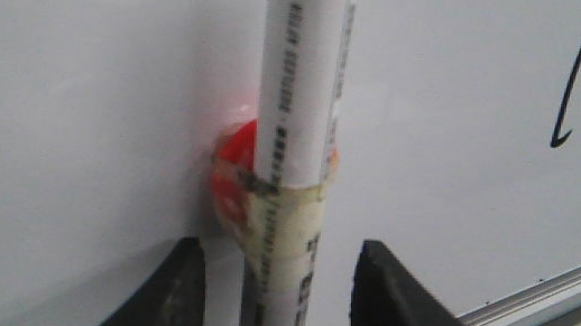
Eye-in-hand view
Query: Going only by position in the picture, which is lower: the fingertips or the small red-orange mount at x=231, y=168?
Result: In the picture, the fingertips appear lower than the small red-orange mount at x=231, y=168.
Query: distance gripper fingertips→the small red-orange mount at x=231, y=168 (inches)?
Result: The distance separating the small red-orange mount at x=231, y=168 from the fingertips is 1.1 inches.
